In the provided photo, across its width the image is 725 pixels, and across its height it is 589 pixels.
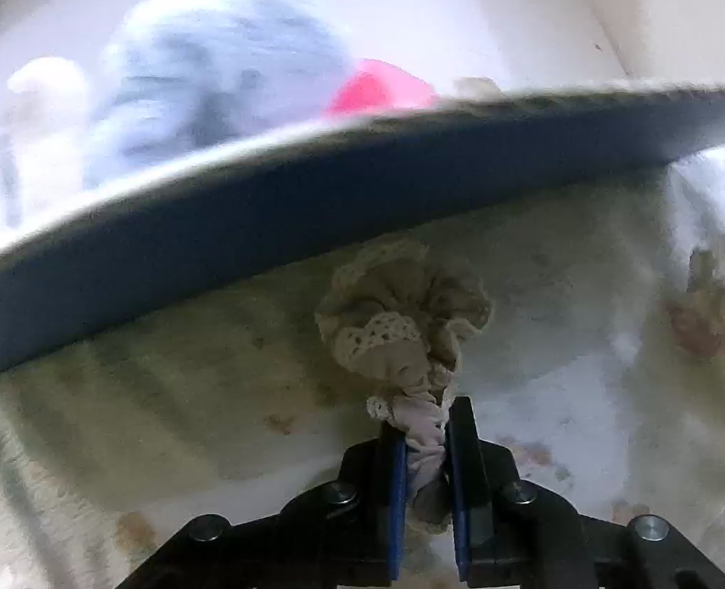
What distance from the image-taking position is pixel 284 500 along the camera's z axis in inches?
4.72

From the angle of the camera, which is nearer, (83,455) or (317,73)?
(317,73)

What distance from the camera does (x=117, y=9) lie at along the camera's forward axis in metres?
0.145

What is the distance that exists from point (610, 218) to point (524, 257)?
0.143 feet

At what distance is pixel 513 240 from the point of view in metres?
0.144

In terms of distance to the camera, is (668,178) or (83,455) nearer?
(83,455)

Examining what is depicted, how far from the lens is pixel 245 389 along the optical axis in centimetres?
13.0

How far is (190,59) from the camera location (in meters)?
0.078

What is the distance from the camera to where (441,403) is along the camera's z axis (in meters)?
0.103

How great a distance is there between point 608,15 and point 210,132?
19.6 cm

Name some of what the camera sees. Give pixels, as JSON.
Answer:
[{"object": "beige lace scrunchie", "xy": [407, 309]}]

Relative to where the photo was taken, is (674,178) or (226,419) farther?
(674,178)

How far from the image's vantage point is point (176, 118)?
0.282ft

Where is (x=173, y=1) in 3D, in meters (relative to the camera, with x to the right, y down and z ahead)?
(-0.046, -0.065, 0.074)

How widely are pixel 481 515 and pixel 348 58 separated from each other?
0.101 metres

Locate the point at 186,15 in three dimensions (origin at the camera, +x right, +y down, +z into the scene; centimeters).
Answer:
(-4.1, -5.9, 7.4)

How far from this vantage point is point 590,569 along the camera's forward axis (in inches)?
1.95

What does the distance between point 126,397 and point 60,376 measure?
0.105 ft
